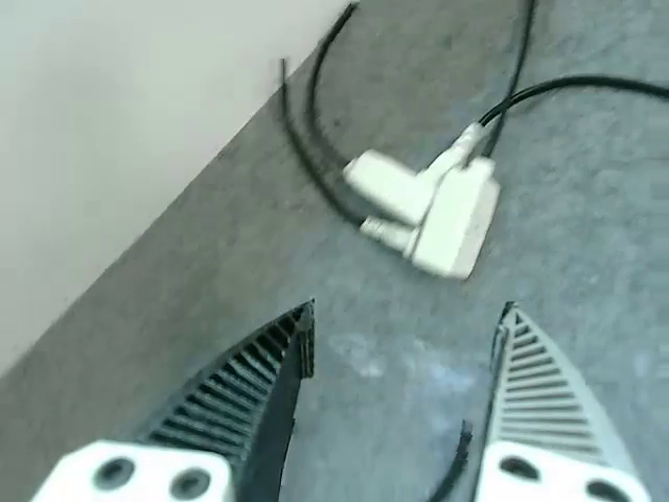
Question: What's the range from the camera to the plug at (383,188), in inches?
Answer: about 9 in

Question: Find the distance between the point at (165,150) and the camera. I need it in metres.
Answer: about 0.29 m

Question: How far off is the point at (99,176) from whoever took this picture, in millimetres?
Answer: about 280 mm

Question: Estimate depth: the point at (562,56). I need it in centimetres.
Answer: about 23 cm

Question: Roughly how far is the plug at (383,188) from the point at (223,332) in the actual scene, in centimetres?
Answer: about 15 cm

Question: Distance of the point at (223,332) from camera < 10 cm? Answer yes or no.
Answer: no

